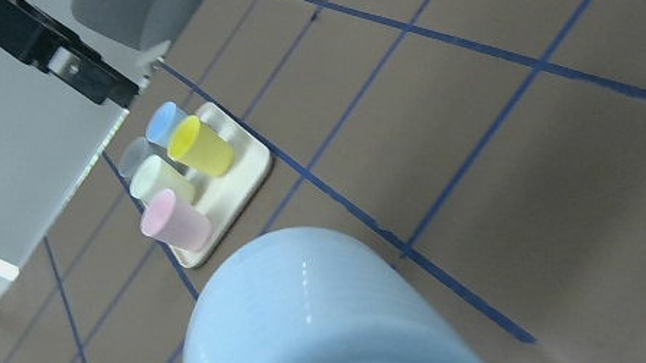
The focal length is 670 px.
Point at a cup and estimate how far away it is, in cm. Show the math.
Pixel: (172, 221)
Endpoints: (147, 206), (208, 237)
Apparent span = √((208 − 147)² + (237 − 206)²) = 68 px
Actual span ≈ 10.4 cm
Distance from the camera = focal length × actual span ÷ apparent span = 670 × 10.4 ÷ 68 = 102.5 cm
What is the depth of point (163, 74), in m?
1.485
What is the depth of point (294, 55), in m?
1.095
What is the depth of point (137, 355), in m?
1.014
